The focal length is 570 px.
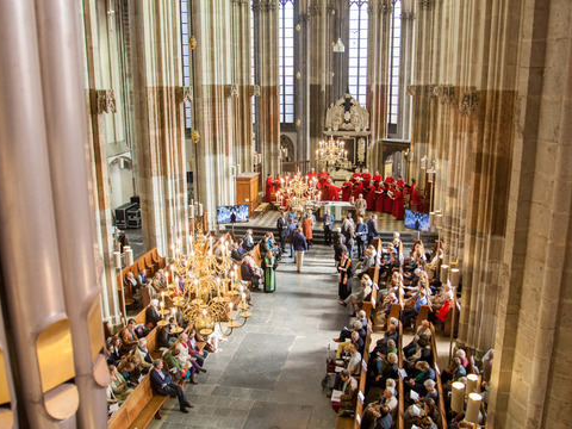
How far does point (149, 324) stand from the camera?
13.9 metres

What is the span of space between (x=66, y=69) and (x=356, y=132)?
30.8 meters

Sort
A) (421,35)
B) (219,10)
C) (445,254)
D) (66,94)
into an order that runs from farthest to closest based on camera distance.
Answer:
(421,35), (219,10), (445,254), (66,94)

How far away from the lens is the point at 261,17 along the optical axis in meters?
31.8

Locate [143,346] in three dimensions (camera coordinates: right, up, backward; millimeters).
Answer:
(-3058, -2828, -12303)

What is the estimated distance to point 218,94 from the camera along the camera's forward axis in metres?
23.7

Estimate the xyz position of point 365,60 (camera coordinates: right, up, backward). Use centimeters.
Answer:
(503, 979, -3630)

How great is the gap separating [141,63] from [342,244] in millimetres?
8673

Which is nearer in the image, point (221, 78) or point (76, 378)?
point (76, 378)

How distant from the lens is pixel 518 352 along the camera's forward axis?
20.3 ft

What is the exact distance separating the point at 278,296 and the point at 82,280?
14240mm

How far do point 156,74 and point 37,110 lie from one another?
15.7m

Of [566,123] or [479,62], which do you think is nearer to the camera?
[566,123]

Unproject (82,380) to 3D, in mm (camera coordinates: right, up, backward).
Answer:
(-1355, -1109, -3823)

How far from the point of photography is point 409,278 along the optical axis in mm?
17523

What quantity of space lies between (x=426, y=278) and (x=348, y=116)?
1966cm

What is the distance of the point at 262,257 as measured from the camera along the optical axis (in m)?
18.5

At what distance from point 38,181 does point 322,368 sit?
1082 centimetres

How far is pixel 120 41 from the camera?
1120 inches

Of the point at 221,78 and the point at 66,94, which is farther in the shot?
the point at 221,78

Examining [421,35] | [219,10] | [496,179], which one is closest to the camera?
[496,179]

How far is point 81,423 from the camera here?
3.92 meters

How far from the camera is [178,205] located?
64.0 feet
